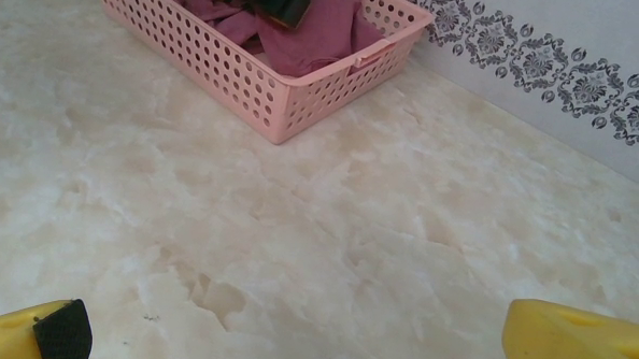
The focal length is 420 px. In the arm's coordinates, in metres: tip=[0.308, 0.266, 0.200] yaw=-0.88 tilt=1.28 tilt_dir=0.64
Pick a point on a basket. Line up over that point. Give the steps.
Basket: pixel (274, 92)
Where the gripper would land: below the picture
Gap right in the picture ≈ 0.002 m
Gap up in the picture ≈ 0.264 m
Picture right, in the arm's axes = (cos(yaw), sin(yaw)) = (cos(-0.88), sin(-0.88)) = (0.637, -0.771)
Picture up, in the arm's axes = (-sin(yaw), cos(yaw)) = (0.771, 0.637)
Move = gap right × picture right + gap up × picture up = 0.002 × (0.637, -0.771) + 0.264 × (0.771, 0.637) = (0.205, 0.167) m
Target = tip + move = (0.308, 0.266) + (0.205, 0.167) = (0.513, 0.433) m
Length of the move = √(0.205² + 0.167²) = 0.264 m
Lined up before the move (within 0.02 m)? 0.264 ≥ 0.02, so no
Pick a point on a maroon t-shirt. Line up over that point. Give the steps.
Maroon t-shirt: pixel (316, 32)
Where the gripper would land: below the picture
Gap right in the picture ≈ 0.047 m
Gap up in the picture ≈ 0.413 m
Picture right, in the arm's axes = (cos(yaw), sin(yaw)) = (cos(-0.88), sin(-0.88)) = (0.637, -0.771)
Picture up, in the arm's axes = (-sin(yaw), cos(yaw)) = (0.771, 0.637)
Move = gap right × picture right + gap up × picture up = 0.047 × (0.637, -0.771) + 0.413 × (0.771, 0.637) = (0.348, 0.227) m
Target = tip + move = (0.308, 0.266) + (0.348, 0.227) = (0.656, 0.493) m
Length of the move = √(0.348² + 0.227²) = 0.415 m
Lined up before the move (within 0.02 m)? 0.415 ≥ 0.02, so no
